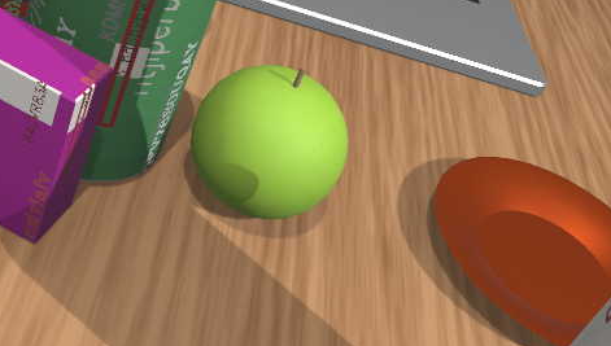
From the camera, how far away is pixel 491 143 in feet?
1.83

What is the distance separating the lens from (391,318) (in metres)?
0.41

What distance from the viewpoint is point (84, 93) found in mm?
326

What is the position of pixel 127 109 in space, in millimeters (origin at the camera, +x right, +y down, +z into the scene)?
(-74, -26, 376)

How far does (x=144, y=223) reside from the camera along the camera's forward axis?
0.40 metres

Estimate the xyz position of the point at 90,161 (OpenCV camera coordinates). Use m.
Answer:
(-0.093, -0.005, 0.390)

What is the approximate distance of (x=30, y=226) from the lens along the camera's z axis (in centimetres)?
36.0

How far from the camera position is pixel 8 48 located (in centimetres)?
32.8

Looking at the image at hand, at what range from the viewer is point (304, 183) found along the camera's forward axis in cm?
39.2

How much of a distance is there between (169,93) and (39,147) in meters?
0.07

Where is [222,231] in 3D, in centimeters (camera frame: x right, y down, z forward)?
(-3.8, 2.6, 41.2)

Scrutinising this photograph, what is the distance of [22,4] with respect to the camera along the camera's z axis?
42.9 cm

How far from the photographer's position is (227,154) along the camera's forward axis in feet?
1.27
